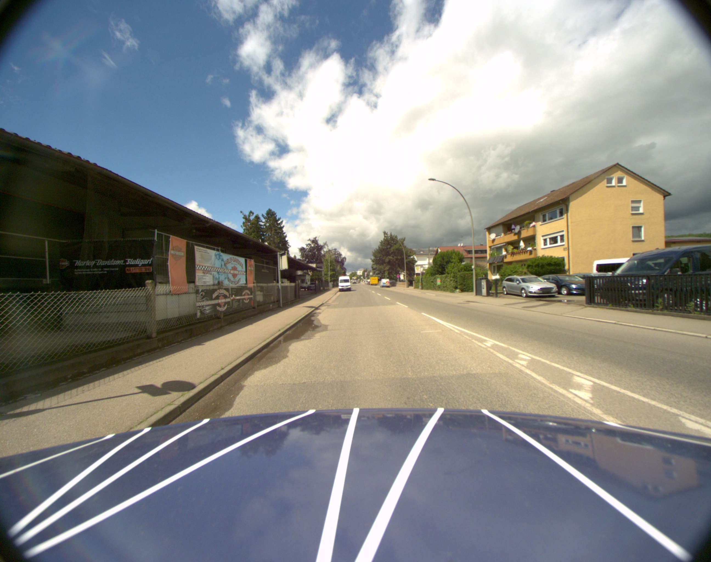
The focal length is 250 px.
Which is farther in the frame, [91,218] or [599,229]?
[599,229]

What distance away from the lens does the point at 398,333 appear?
7.84m

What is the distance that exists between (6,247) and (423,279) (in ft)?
114

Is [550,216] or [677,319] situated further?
[550,216]

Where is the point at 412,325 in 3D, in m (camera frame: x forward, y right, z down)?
(9.01, 2.00, 1.51)

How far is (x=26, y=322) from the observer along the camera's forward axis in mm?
7461

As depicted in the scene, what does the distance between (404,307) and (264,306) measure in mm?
8330

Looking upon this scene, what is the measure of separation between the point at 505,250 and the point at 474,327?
32907 mm

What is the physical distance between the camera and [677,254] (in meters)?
10.0

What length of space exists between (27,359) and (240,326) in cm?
492

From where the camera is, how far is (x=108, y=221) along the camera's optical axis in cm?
997

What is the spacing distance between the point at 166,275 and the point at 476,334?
9335 millimetres

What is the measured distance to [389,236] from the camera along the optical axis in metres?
57.9

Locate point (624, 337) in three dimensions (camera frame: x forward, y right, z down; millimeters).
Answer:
(6580, 7048, 1422)

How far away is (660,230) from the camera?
83.2 feet

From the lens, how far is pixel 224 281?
1066 centimetres

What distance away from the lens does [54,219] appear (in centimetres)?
843

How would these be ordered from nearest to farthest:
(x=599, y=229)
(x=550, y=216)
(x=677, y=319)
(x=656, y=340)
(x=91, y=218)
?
(x=656, y=340), (x=677, y=319), (x=91, y=218), (x=599, y=229), (x=550, y=216)

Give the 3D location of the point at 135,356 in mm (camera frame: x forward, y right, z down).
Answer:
(4999, -4439, 1462)

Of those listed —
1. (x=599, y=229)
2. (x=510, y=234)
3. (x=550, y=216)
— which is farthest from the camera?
(x=510, y=234)

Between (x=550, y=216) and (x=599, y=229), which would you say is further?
(x=550, y=216)

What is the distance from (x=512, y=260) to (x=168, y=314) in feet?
124

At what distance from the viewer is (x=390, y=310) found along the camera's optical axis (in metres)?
13.7
